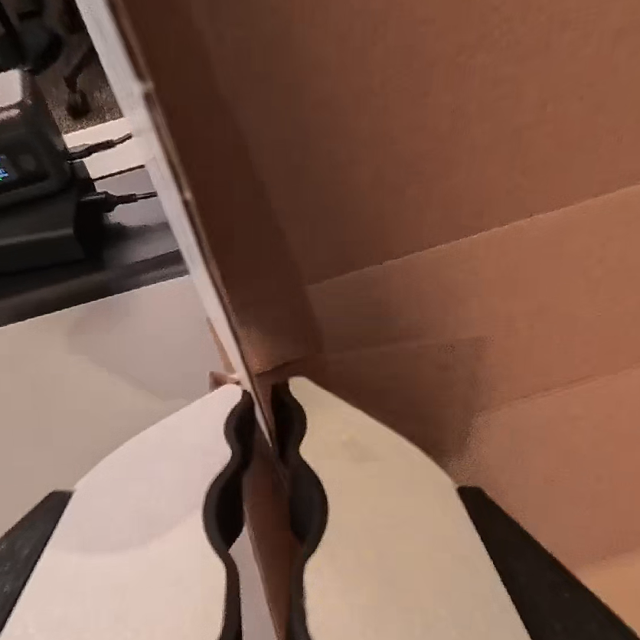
1. Which is nearest the camera out of the spot at (261, 39) and the spot at (627, 318)?
spot at (261, 39)
2. Is the camera closer to the spot at (526, 380) than to the spot at (456, 552)?
nope
3. Would the spot at (137, 560) be more than 20 centimetres from the camera in this shot?
nope
4. What depth would a depth sensor at the camera report for the spot at (558, 22), in centimeters? Leave out the unit.
18.8
5. Is the spot at (213, 525) less than 10 centimetres out from the lens?
yep
